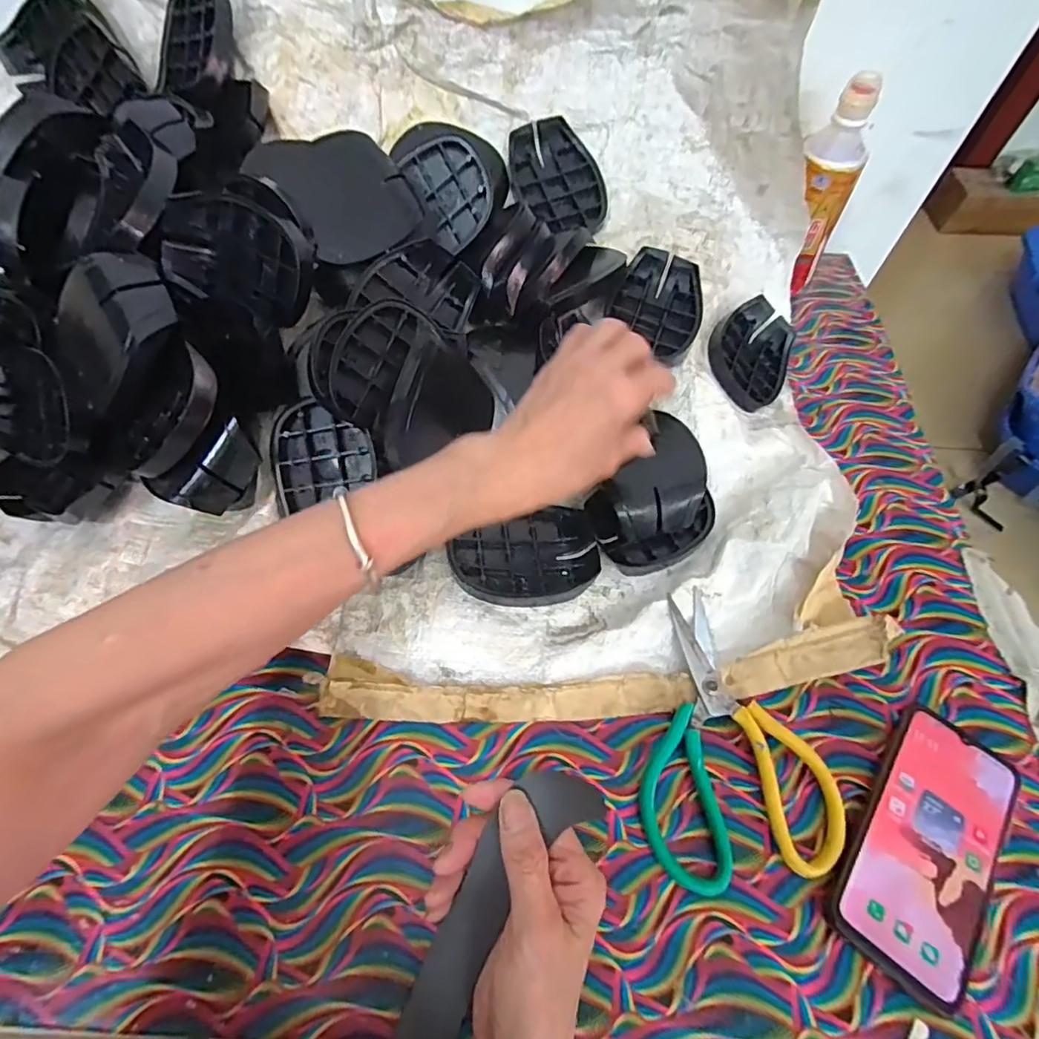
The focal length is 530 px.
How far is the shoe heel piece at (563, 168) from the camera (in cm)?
54.1
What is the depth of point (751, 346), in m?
0.51
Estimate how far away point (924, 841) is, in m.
0.33
